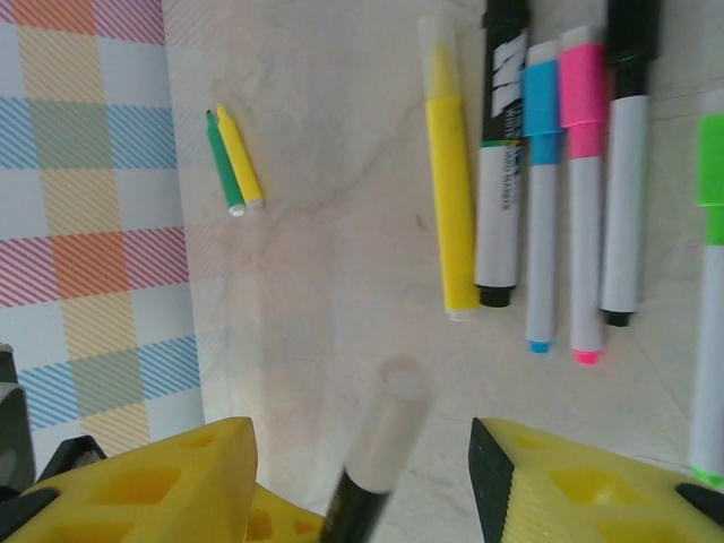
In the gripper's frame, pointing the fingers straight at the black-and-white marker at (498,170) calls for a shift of 0.053 m right and 0.032 m up.
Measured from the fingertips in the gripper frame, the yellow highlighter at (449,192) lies 0.039 m right, 0.017 m up and 0.124 m forward.
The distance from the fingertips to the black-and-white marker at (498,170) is 0.121 m.
